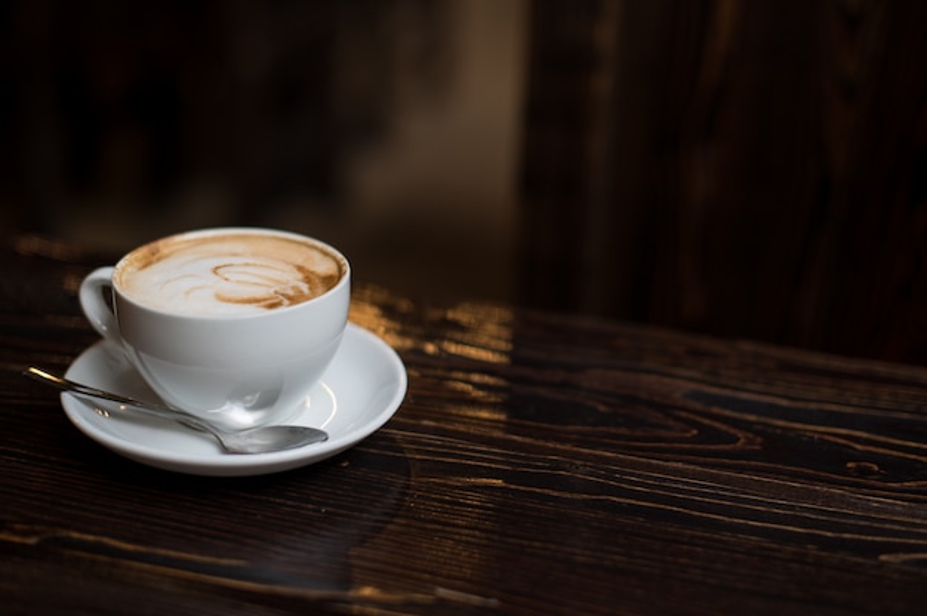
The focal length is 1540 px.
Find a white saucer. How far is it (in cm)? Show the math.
Position in the image: (194, 452)
Opposite edges: (73, 422), (402, 399)
Size in the image = √((402 - 73)² + (422 - 399)²) = 330 px
Actual size ≈ 14.4 cm
Distance from the camera = focal length × actual size / size in the image = 1540 × 14.4 / 330 = 67.2 cm
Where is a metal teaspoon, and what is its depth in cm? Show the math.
Position in the image: (187, 419)
Opposite edges: (24, 372), (323, 440)
Size in the image = √((323 - 24)² + (440 - 372)²) = 307 px
Actual size ≈ 12.8 cm
Distance from the camera = focal length × actual size / size in the image = 1540 × 12.8 / 307 = 64.2 cm
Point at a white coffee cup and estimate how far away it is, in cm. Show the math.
Position in the image: (225, 320)
Opposite edges: (83, 308), (344, 326)
Size in the image = √((344 - 83)² + (326 - 308)²) = 262 px
Actual size ≈ 11.0 cm
Distance from the camera = focal length × actual size / size in the image = 1540 × 11.0 / 262 = 64.7 cm
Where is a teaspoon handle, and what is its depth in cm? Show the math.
Position in the image: (114, 399)
Opposite edges: (24, 372), (215, 428)
Size in the image = √((215 - 24)² + (428 - 372)²) = 199 px
Actual size ≈ 8.5 cm
Distance from the camera = focal length × actual size / size in the image = 1540 × 8.5 / 199 = 65.8 cm
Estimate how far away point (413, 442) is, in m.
0.675
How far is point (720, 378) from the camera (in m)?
0.754
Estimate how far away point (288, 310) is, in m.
0.626
